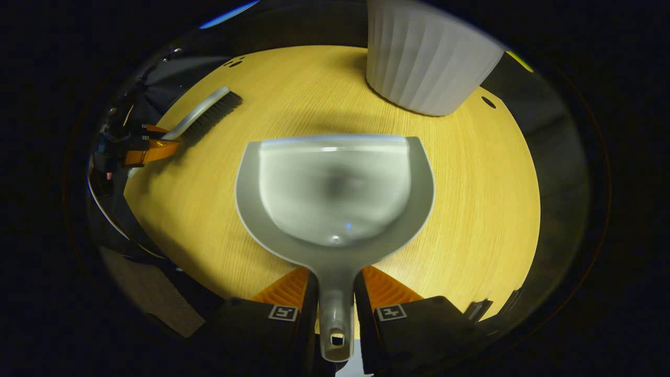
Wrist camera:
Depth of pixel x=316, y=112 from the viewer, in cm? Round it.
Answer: Estimated at 22 cm.
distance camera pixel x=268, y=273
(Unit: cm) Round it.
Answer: 17 cm or so.
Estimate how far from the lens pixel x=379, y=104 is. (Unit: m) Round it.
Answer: It's 0.23 m away.
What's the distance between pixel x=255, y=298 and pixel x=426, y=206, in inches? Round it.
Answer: Just about 7 in.
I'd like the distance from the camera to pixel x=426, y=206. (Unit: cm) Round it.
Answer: That's 14 cm.
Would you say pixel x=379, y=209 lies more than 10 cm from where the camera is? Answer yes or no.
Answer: Yes
